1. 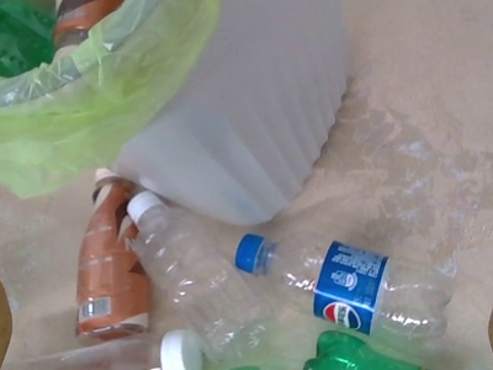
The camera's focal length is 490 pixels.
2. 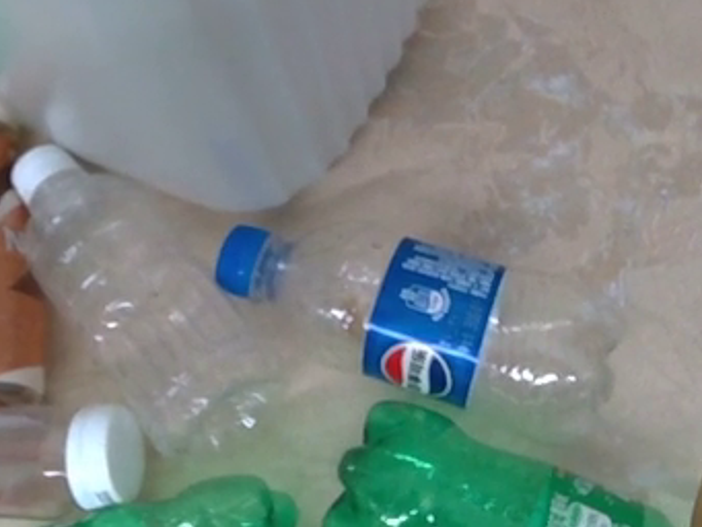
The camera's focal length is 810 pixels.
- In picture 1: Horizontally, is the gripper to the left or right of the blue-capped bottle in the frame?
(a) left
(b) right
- (a)
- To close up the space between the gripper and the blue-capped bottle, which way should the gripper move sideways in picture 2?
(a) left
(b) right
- (b)
